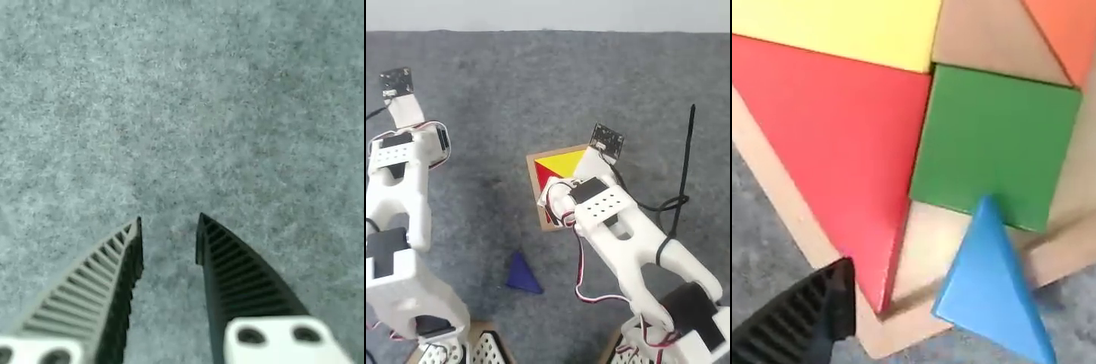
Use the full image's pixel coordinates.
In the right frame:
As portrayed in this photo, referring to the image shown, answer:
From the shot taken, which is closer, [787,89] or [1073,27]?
[1073,27]

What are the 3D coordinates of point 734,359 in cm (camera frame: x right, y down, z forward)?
(-3.2, 3.2, 9.0)

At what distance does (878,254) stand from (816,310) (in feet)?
0.203

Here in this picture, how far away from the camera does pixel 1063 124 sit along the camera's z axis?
0.143 m

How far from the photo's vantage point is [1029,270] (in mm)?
158

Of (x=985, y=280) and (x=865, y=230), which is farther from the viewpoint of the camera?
(x=865, y=230)

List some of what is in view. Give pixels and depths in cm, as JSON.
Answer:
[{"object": "blue triangle", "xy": [990, 291], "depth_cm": 14.7}]

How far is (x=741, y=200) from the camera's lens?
19.0 centimetres

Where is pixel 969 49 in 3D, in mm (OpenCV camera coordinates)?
(16, -37, 147)

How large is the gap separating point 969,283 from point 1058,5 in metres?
0.079

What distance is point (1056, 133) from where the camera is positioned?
0.144 m

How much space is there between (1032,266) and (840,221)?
63 millimetres

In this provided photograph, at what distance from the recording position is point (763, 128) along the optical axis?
0.173m

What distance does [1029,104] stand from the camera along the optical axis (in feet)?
0.473

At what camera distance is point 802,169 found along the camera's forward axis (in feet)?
0.565

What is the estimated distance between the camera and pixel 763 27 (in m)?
0.163

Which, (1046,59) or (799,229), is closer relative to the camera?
(1046,59)

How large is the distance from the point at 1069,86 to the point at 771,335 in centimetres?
10.0
